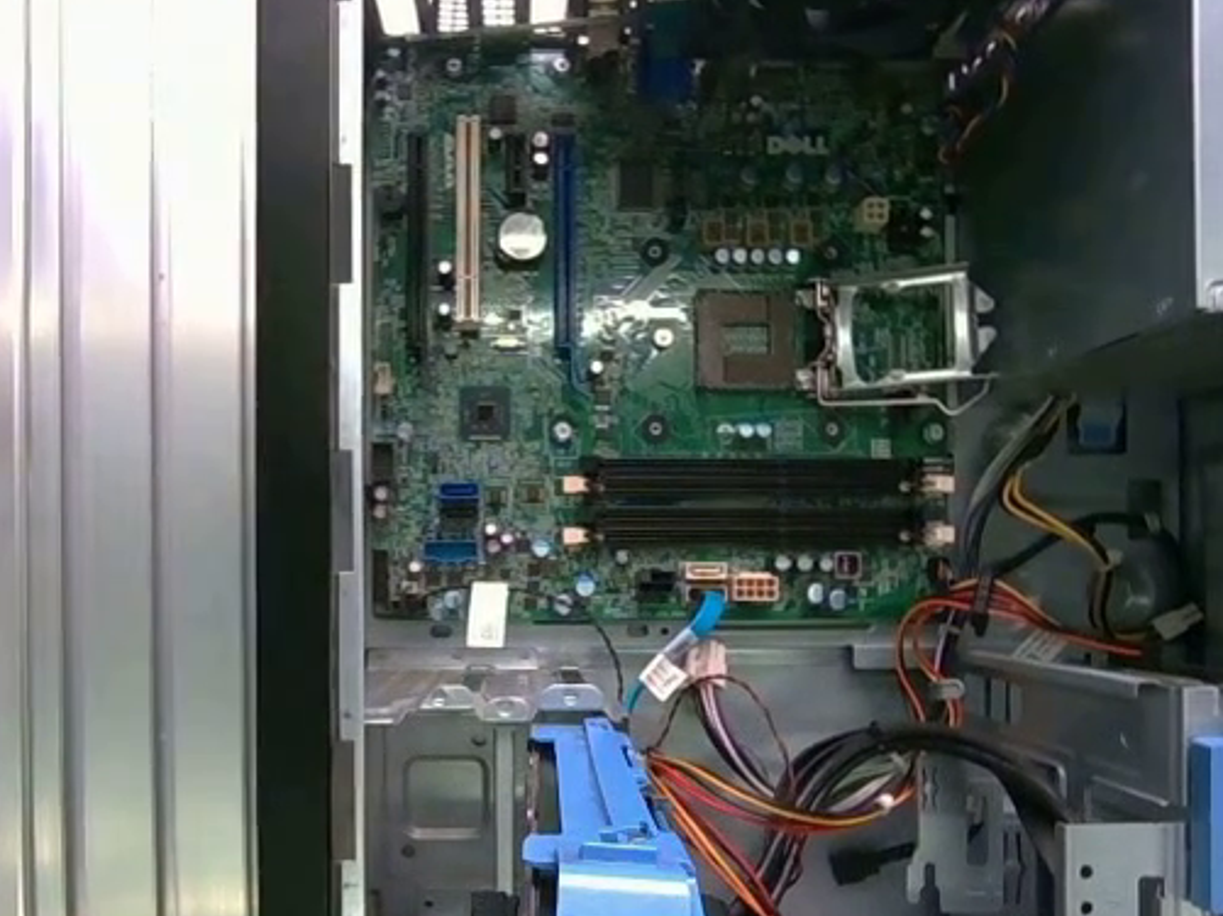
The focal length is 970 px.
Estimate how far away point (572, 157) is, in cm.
40.3
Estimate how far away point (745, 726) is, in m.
0.415
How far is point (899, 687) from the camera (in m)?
0.418
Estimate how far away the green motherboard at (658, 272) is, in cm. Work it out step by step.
Physical size ≈ 23.0 cm
Endpoints: (656, 616), (660, 61)
Size in pixels = √((660 - 656)² + (616 - 61)²) = 555 px
Depth = focal length · physical size / size in pixels = 970 · 23.0 / 555 = 40.2 cm
